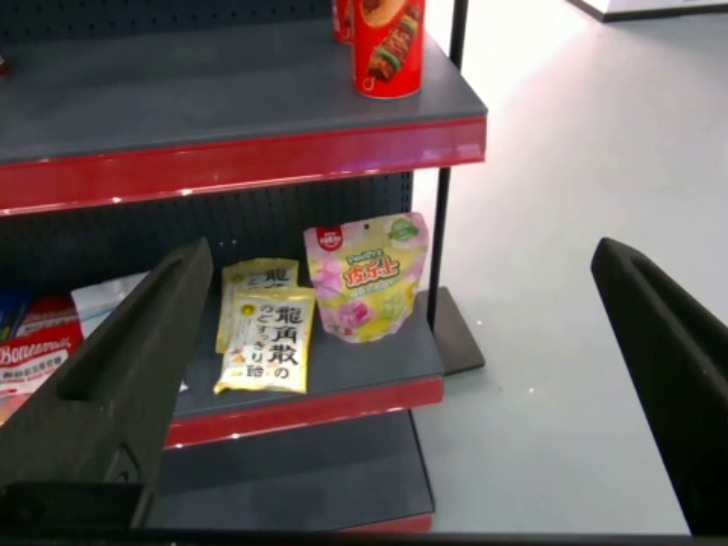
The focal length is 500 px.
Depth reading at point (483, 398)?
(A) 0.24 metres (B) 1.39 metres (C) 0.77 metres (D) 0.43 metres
(B)
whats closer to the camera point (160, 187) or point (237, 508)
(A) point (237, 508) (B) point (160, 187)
(B)
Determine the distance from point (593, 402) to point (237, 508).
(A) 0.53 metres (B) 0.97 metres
(B)
